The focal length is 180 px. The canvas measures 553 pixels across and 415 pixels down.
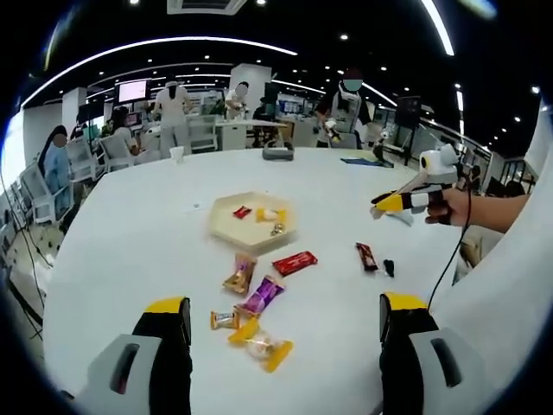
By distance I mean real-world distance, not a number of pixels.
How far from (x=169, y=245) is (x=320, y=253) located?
1.054ft

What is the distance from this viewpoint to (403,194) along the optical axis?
26.4cm

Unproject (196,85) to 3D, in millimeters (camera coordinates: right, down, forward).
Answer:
(-2783, -4141, 4442)

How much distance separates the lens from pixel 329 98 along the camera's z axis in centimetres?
135.9

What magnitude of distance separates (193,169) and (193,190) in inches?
8.44

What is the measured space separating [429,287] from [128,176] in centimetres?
113.5

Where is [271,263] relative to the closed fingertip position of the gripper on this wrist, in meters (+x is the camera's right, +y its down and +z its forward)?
(-0.016, 0.046, 0.212)

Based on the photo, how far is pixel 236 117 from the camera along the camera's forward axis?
3.341 meters

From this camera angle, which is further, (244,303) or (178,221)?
(178,221)

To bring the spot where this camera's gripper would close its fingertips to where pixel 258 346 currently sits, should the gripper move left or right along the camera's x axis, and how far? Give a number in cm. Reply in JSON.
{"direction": "left", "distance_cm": 2.6}

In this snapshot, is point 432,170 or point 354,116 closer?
point 432,170

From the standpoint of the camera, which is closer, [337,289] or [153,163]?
[337,289]

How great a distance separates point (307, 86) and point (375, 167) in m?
5.360

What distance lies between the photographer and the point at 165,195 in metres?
0.501

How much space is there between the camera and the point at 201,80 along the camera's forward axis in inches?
174.41

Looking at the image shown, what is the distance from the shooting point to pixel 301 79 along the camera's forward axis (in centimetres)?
480.3

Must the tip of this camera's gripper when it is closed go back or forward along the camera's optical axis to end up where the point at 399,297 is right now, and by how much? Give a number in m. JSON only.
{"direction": "back", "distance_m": 0.038}

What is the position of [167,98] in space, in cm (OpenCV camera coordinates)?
(-136.7, -134.7, 155.4)

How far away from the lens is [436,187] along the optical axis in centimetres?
23.4

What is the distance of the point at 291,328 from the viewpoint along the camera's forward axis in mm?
229

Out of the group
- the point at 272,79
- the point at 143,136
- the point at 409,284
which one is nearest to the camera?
the point at 409,284

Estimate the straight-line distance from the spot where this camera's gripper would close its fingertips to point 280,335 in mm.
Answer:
154

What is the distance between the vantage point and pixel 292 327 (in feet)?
0.755

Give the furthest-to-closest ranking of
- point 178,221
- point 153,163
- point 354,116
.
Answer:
point 354,116 > point 153,163 > point 178,221

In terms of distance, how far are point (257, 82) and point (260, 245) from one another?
596.2cm

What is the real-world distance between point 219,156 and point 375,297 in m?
0.913

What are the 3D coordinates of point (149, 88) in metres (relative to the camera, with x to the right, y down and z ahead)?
(-1.898, -1.776, 1.653)
